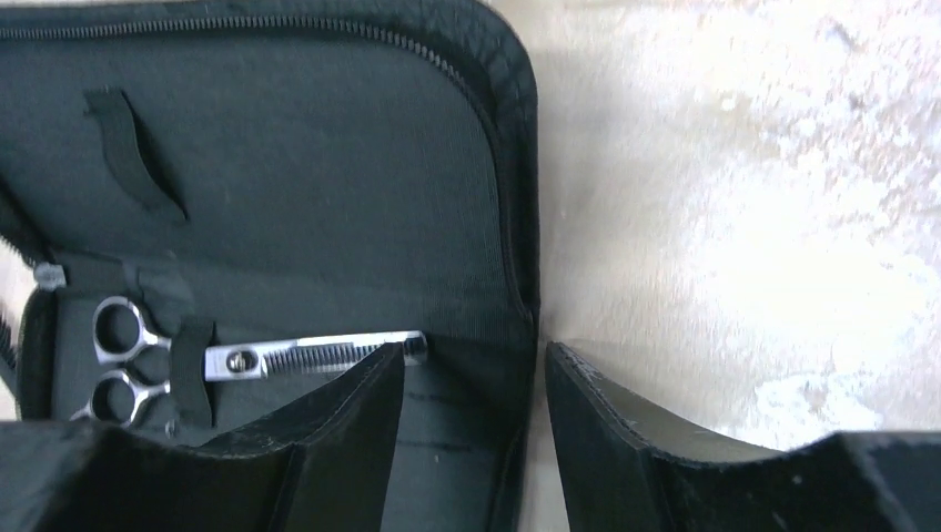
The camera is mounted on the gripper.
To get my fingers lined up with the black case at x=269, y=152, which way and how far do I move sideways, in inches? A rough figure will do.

2 in left

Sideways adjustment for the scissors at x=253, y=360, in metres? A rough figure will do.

0.08 m left

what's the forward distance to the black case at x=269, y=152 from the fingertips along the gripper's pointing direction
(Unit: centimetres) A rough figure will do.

About 4 cm

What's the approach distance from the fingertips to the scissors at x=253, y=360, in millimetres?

About 13 mm

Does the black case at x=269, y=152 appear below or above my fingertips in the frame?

Above

